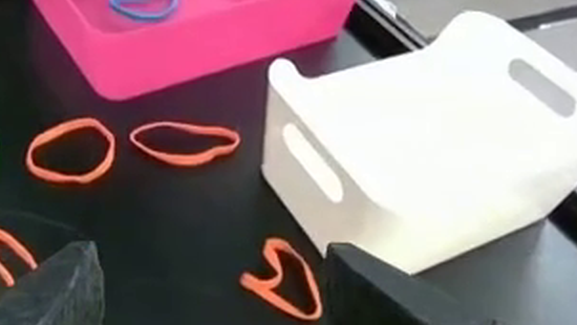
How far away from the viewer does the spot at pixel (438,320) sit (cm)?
8.1 cm
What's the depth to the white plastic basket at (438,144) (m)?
0.484 m
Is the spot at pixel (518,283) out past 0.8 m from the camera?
no
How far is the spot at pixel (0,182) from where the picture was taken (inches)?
15.1 in
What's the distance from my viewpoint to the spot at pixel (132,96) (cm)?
46.7 cm
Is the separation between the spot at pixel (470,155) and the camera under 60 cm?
yes
